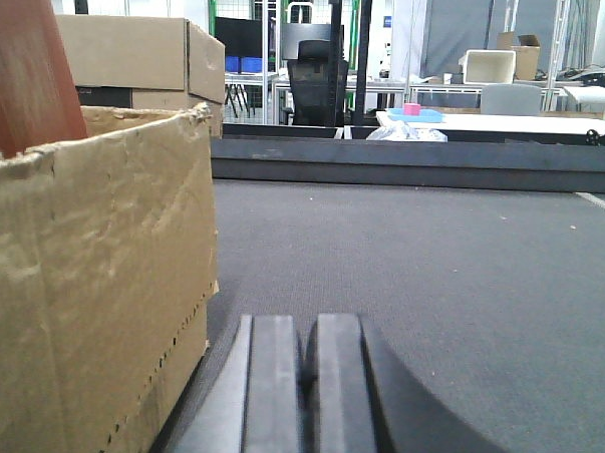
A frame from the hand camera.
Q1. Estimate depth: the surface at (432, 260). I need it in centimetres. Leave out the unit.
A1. 61.4

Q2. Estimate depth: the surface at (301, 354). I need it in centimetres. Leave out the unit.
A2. 10.3

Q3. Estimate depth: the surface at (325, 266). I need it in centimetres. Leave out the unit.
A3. 60.0

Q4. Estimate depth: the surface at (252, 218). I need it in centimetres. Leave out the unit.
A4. 76.1

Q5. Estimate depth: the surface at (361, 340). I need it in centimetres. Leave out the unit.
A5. 10.0

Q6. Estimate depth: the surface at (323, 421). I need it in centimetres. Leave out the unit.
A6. 7.9

